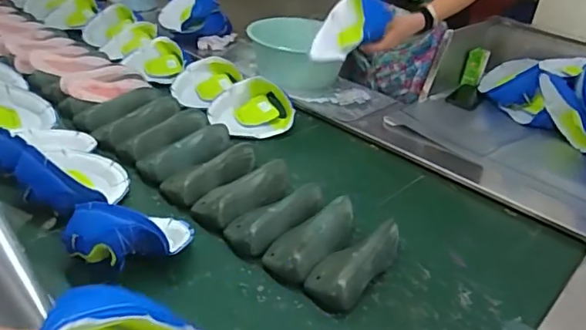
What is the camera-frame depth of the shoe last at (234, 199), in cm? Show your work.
Opposite edges: (192, 217), (287, 166)
Actual size across the line of sight ~ 20.6 cm
Size in pixels = sqrt((287 - 192)**2 + (217 - 166)**2) = 108 px
Focal length ~ 510 px
Distance = focal length * actual size / size in pixels = 510 * 20.6 / 108 = 97.3 cm
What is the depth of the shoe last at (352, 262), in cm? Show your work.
Opposite edges: (396, 223), (317, 302)
Actual size across the line of sight ~ 18.1 cm
Size in pixels = sqrt((396 - 317)**2 + (302 - 223)**2) = 112 px
Distance = focal length * actual size / size in pixels = 510 * 18.1 / 112 = 82.4 cm
